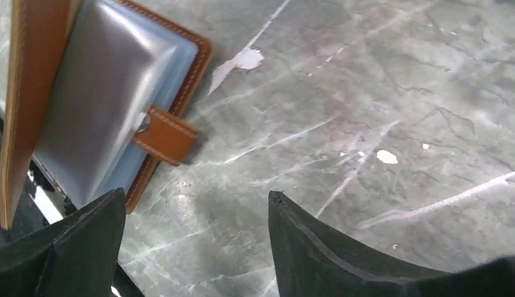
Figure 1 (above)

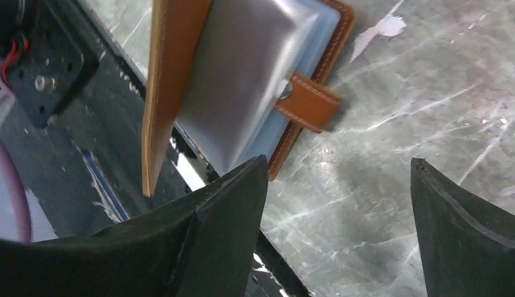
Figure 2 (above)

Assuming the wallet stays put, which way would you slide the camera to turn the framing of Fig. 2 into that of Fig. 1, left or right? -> right
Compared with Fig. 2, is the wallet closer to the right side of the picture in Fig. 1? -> no
